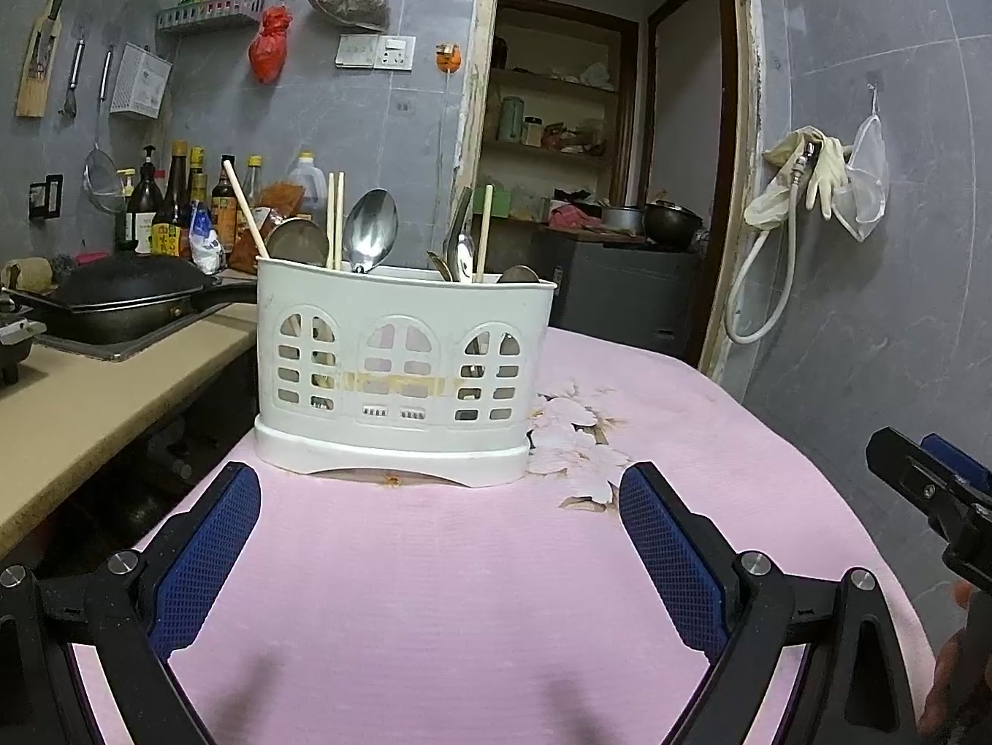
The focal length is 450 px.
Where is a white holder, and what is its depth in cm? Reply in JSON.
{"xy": [389, 367], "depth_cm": 25.0}
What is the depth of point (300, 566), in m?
0.188
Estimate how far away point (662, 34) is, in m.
1.563
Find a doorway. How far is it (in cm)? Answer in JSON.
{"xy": [605, 41], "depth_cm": 187.6}
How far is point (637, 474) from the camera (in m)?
0.098
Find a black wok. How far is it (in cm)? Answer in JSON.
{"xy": [117, 298], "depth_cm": 46.6}
